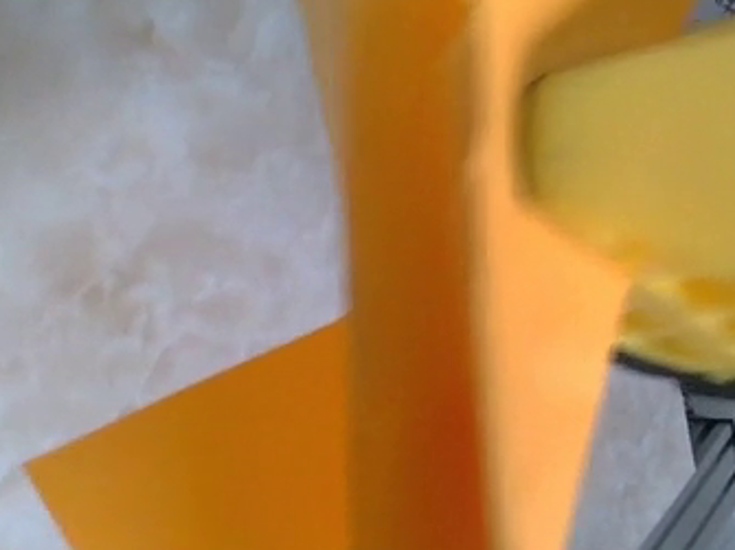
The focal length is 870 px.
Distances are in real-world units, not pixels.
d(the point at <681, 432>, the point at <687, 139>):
22.7 inches
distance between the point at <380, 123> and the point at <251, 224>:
9.3 inches
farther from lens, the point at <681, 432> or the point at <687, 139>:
the point at <681, 432>
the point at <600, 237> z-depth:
4.1 inches
